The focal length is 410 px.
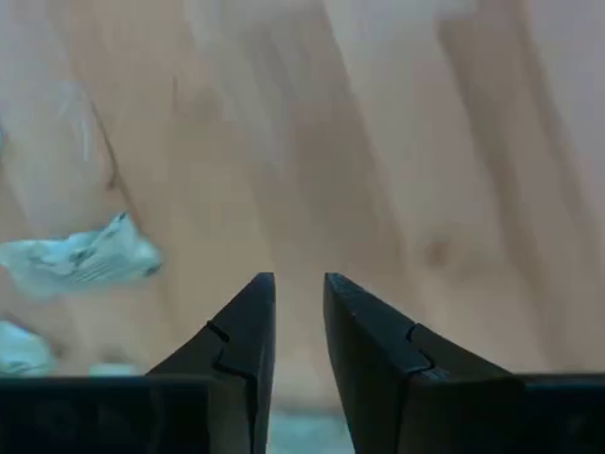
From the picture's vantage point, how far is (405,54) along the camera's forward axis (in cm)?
13.2

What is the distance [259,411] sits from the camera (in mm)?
67

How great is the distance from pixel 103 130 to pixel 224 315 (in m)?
0.101

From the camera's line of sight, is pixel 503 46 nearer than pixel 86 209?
Yes

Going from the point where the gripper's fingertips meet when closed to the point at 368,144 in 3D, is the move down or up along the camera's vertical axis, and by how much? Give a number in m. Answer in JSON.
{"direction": "up", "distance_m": 0.045}

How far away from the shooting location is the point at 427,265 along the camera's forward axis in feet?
0.472

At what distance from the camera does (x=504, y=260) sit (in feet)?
0.464

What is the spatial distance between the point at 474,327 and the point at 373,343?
8.7 centimetres

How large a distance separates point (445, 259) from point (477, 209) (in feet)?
0.062

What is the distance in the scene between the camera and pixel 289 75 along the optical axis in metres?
0.135

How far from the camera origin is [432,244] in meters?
0.142

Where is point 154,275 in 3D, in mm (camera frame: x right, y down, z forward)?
(-57, 18, 153)

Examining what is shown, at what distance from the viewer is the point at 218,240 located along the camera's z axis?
0.486 ft

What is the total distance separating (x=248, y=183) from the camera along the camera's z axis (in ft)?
0.470

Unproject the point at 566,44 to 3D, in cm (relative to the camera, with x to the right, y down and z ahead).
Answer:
(7.8, -5.4, 12.8)

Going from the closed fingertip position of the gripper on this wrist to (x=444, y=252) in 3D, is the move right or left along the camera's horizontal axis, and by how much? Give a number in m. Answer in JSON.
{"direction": "right", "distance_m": 0.046}

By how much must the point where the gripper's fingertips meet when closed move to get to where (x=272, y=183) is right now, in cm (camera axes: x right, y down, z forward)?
(-1.2, -3.3, 3.3)

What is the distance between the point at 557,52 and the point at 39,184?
7.16 inches

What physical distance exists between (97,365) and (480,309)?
0.149 meters

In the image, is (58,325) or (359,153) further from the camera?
(58,325)

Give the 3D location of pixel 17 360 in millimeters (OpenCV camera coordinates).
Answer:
(-119, 55, 161)

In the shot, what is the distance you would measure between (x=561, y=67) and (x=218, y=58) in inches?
4.19

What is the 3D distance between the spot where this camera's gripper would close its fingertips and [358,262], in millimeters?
40

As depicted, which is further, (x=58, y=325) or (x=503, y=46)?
(x=58, y=325)

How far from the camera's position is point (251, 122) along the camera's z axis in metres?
0.139
